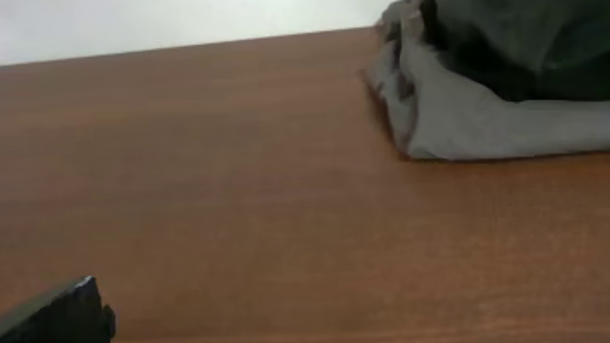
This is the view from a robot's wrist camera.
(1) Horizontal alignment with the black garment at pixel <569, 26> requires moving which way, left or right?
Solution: Pretty sure it's right.
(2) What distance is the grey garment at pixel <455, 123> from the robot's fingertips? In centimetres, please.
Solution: I'd put it at 30.0 cm.
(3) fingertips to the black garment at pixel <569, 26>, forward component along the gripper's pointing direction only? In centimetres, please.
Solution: 30.7 cm or so.
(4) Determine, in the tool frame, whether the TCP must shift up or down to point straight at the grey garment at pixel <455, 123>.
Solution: To aim directly at the grey garment at pixel <455, 123>, the end effector must shift, in its own frame, down.
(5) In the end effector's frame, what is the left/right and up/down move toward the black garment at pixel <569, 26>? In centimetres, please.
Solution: The gripper should go 14.2 cm to the right and 4.3 cm down.
